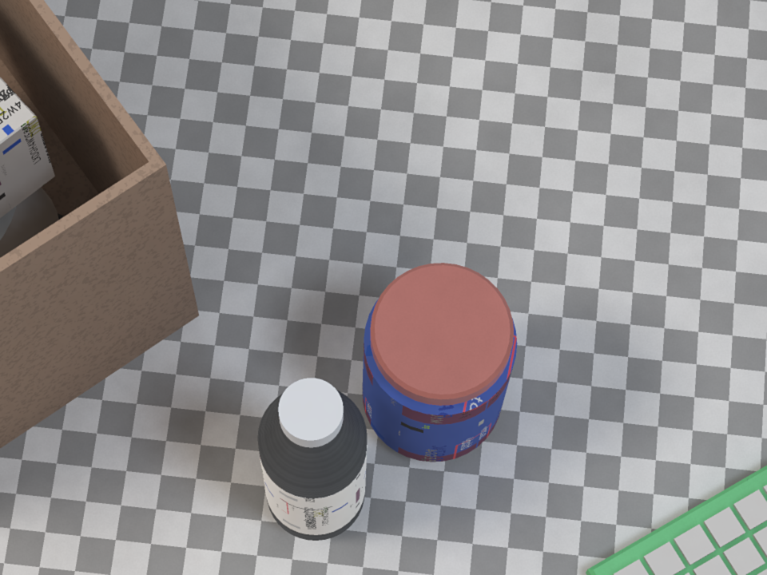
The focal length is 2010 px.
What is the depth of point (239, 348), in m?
1.115
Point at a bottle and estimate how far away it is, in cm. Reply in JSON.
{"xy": [313, 459], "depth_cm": 95.2}
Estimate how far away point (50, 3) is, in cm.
118.2
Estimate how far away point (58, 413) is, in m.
1.101
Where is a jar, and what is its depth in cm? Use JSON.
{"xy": [437, 362], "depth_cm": 98.8}
